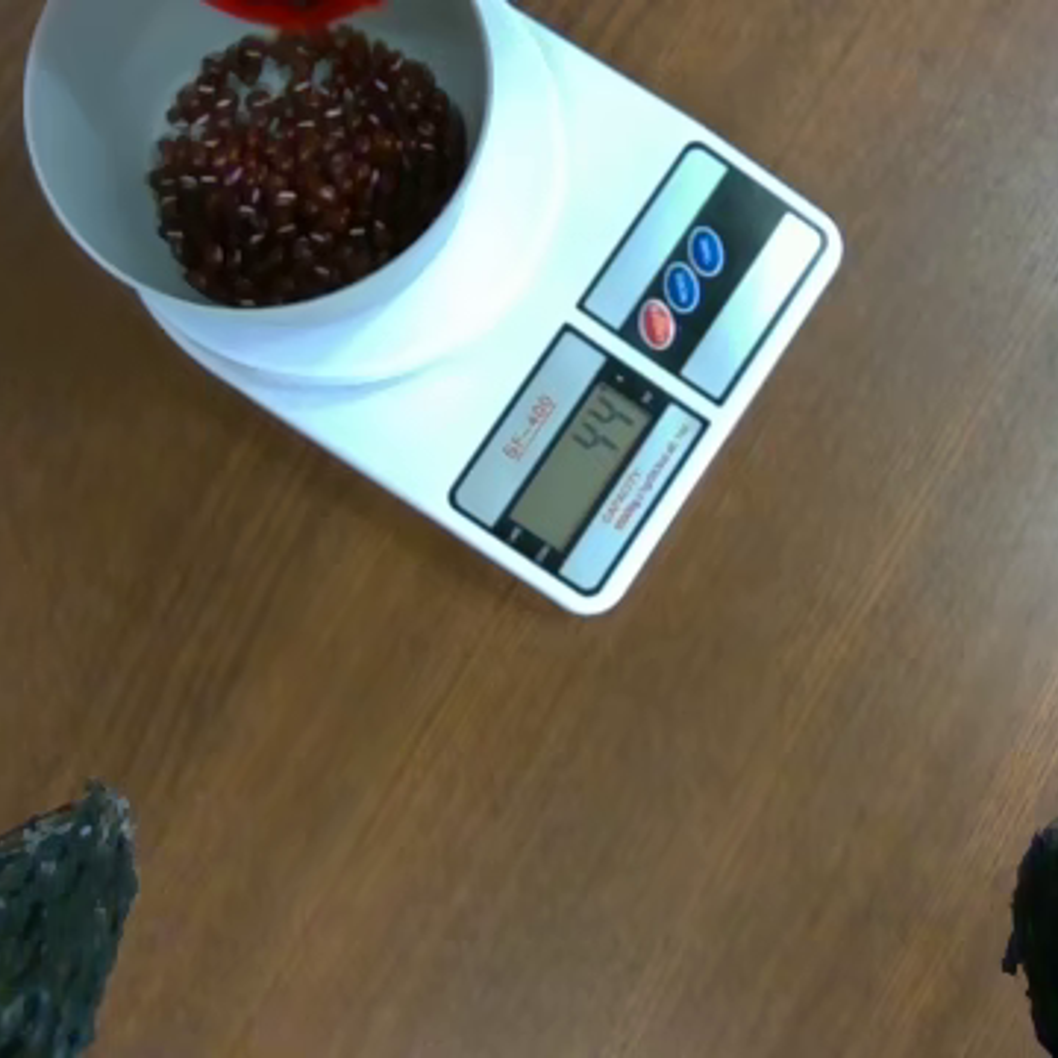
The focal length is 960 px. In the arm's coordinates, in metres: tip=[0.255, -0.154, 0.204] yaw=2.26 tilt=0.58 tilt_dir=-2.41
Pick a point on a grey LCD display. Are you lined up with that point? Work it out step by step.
Grey LCD display: pixel (609, 424)
Going straight down, the gripper lands at: (604, 720)
Offset right in the picture: about 0.001 m
Offset up in the picture: about 0.092 m
Picture right, in the arm's axes = (cos(yaw), sin(yaw)) = (cos(2.26), sin(2.26)) = (-0.636, 0.772)
Picture up, in the arm's axes = (-sin(yaw), cos(yaw)) = (-0.772, -0.636)
Move = offset right * picture right + offset up * picture up = 0.001 * (-0.636, 0.772) + 0.092 * (-0.772, -0.636) = (-0.072, -0.058) m
Goal = tip + move = (0.255, -0.154) + (-0.072, -0.058) = (0.183, -0.212) m
Length of the move = sqrt((-0.072)^2 + (-0.058)^2) = 0.092 m
Lined up (within 0.02 m)? 0.092 >= 0.02, so no
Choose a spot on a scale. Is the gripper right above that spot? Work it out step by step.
Scale: pixel (533, 395)
Going straight down, the gripper lands at: (604, 720)
Offset right in the picture: about -0.023 m
Offset up in the picture: about 0.102 m
Picture right, in the arm's axes = (cos(yaw), sin(yaw)) = (cos(2.26), sin(2.26)) = (-0.636, 0.772)
Picture up, in the arm's axes = (-sin(yaw), cos(yaw)) = (-0.772, -0.636)
Move = offset right * picture right + offset up * picture up = -0.023 * (-0.636, 0.772) + 0.102 * (-0.772, -0.636) = (-0.064, -0.083) m
Goal = tip + move = (0.255, -0.154) + (-0.064, -0.083) = (0.191, -0.237) m
Length of the move = sqrt((-0.064)^2 + (-0.083)^2) = 0.105 m
Lined up (within 0.02 m)? 0.105 >= 0.02, so no
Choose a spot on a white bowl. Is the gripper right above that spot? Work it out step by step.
White bowl: pixel (121, 48)
Going straight down, the gripper lands at: (604, 720)
Offset right in the picture: about -0.136 m
Offset up in the picture: about 0.189 m
Picture right, in the arm's axes = (cos(yaw), sin(yaw)) = (cos(2.26), sin(2.26)) = (-0.636, 0.772)
Picture up, in the arm's axes = (-sin(yaw), cos(yaw)) = (-0.772, -0.636)
Move = offset right * picture right + offset up * picture up = -0.136 * (-0.636, 0.772) + 0.189 * (-0.772, -0.636) = (-0.059, -0.225) m
Goal = tip + move = (0.255, -0.154) + (-0.059, -0.225) = (0.196, -0.379) m
Length of the move = sqrt((-0.059)^2 + (-0.225)^2) = 0.233 m
Lined up (within 0.02 m)? 0.233 >= 0.02, so no
